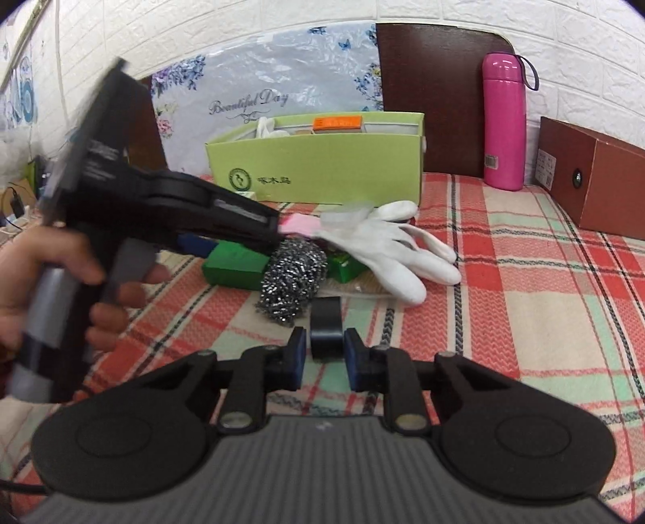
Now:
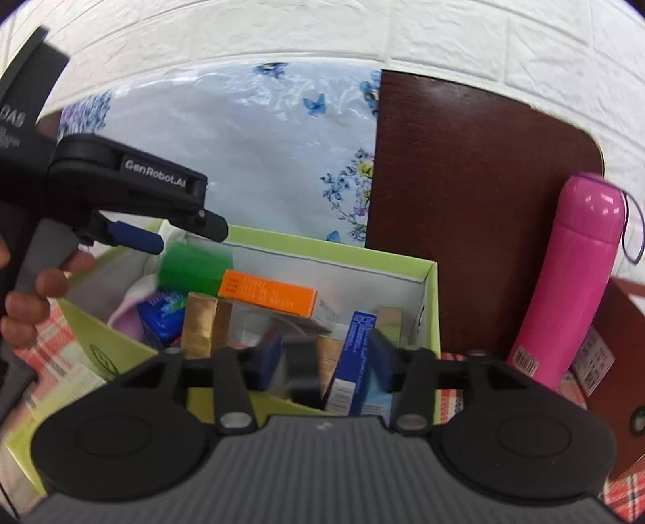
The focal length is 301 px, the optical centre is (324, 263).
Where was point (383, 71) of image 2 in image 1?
[376, 24]
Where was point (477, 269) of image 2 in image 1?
[449, 116]
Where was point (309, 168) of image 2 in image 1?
[347, 76]
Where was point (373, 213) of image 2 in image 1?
[385, 94]
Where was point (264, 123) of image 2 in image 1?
[318, 57]
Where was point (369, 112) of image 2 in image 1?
[373, 44]
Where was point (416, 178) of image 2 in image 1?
[403, 72]
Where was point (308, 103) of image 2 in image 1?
[341, 44]
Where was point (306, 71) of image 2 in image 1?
[336, 29]
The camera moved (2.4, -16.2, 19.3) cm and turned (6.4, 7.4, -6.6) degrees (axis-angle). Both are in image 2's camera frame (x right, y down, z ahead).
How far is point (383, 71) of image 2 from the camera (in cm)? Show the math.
Same point in image 1: (376, 24)
Lens distortion: too large to triangulate
Depth ≈ 19.6 cm
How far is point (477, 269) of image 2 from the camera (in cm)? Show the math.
Same point in image 1: (449, 116)
Lens distortion: too large to triangulate
Depth ≈ 23.9 cm
